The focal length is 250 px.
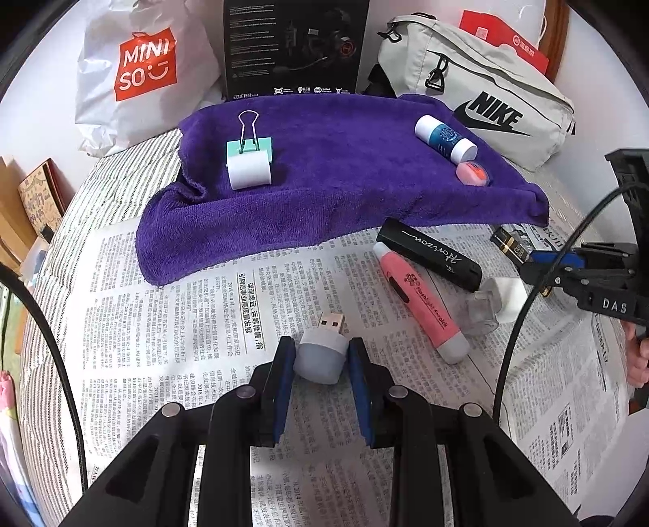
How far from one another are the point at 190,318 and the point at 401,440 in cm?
12.5

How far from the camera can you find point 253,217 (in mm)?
136

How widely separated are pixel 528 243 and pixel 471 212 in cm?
9.2

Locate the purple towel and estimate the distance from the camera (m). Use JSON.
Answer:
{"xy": [345, 170], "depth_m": 0.203}

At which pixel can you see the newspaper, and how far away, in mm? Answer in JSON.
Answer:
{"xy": [170, 324], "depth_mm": 126}

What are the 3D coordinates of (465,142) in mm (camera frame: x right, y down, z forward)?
(158, -153, 208)

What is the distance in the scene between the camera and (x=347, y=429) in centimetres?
10.3

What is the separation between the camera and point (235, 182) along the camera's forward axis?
0.553 ft

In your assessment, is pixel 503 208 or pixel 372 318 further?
pixel 503 208

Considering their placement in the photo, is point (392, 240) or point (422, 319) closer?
point (422, 319)

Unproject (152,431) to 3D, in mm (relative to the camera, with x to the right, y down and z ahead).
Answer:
(-50, 44, 52)

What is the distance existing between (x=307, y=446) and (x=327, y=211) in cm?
12.8

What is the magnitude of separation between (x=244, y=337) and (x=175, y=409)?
0.066m

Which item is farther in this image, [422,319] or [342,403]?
[422,319]

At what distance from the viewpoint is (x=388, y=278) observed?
0.150 meters

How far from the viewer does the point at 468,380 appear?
117 mm

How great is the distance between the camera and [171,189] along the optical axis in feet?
0.431

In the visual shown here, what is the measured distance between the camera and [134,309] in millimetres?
128

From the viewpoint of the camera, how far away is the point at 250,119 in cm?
23.5
